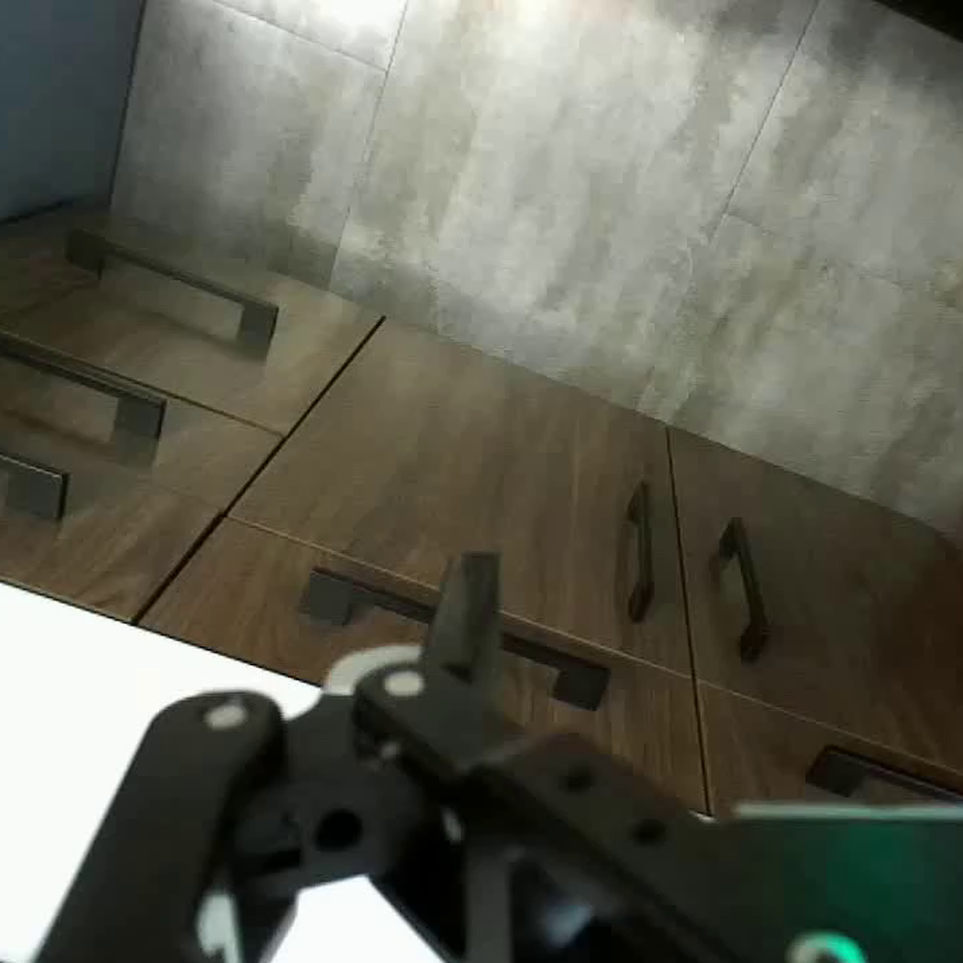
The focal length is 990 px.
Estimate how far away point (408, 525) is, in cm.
83.8
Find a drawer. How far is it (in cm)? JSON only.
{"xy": [451, 455], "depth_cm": 99.6}
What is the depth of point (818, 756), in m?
0.743
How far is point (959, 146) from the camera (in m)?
1.229
